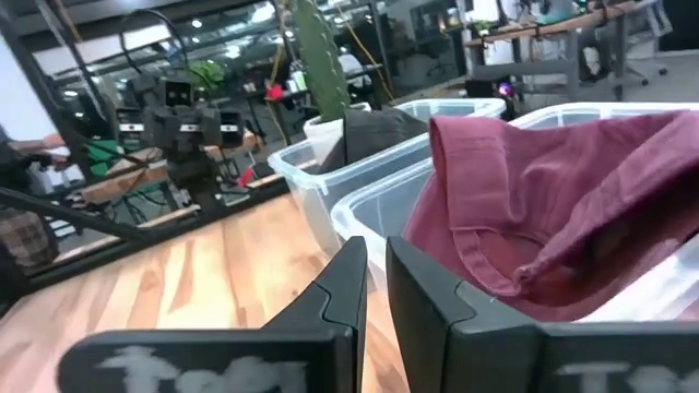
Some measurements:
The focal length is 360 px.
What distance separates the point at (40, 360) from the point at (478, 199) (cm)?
55.8 centimeters.
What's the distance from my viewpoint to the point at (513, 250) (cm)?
26.5 centimeters.
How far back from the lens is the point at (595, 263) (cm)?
18.1 centimeters.
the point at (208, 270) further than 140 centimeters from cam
No.
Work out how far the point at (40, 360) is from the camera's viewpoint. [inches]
17.5 inches.
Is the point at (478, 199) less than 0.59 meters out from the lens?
Yes.
